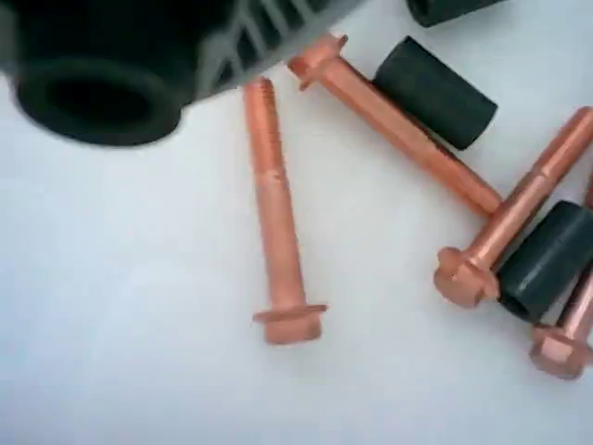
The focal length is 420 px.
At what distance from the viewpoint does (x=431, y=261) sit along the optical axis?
0.264 metres

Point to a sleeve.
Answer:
(435,93)

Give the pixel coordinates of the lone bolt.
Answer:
(279, 213)
